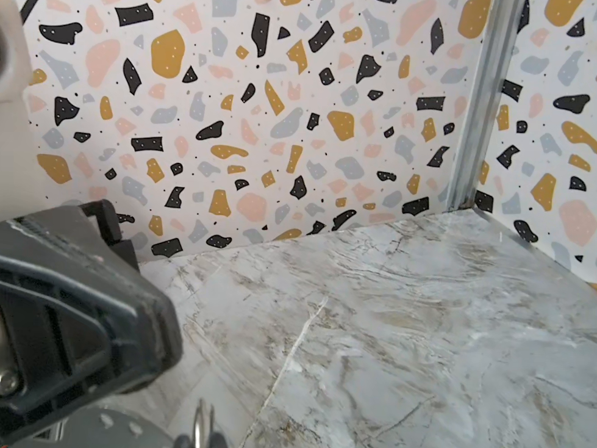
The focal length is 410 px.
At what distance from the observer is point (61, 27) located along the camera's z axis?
1.760 ft

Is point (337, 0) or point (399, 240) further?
point (399, 240)

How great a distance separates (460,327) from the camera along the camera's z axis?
23.46 inches

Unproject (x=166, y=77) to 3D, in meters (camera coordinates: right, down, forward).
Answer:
(-0.211, -0.219, 0.622)

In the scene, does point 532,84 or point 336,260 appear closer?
point 336,260

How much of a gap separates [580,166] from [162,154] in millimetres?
625

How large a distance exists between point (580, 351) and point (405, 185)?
37.9 cm

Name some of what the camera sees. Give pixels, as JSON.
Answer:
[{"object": "keyring", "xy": [203, 430]}]

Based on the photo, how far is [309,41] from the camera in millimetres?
682

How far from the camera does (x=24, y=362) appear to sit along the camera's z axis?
0.107 meters

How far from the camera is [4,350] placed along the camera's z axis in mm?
106

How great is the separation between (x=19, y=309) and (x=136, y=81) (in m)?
0.583

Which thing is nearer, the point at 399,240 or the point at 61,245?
the point at 61,245

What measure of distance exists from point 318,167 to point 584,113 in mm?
372

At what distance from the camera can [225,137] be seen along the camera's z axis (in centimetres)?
69.9

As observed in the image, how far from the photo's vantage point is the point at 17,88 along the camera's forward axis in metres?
0.123

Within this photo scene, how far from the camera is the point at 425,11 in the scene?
72.5 centimetres

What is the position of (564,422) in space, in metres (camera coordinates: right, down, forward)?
(0.258, 0.188, 0.495)
